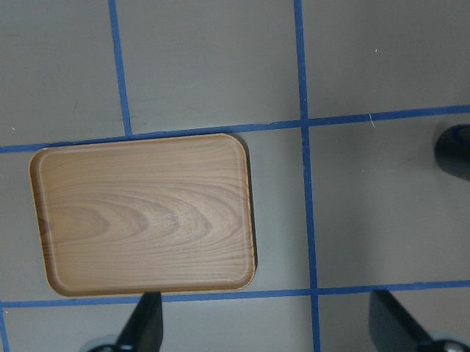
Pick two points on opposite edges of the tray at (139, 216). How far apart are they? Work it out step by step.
Physical span ≈ 31.4 cm
Edge pixels: (38, 226), (251, 210)
Apparent span = √((251 - 38)² + (226 - 210)²) = 214 px
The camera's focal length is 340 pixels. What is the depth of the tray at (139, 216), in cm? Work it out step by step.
Depth = focal length · physical span / apparent span = 340 · 31.4 / 214 = 49.9 cm
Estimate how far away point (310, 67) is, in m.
0.45
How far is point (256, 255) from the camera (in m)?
0.49
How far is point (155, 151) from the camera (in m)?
0.47
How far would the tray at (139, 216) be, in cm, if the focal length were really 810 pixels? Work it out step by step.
Depth = focal length · physical span / apparent span = 810 · 31.4 / 214 = 118.9 cm
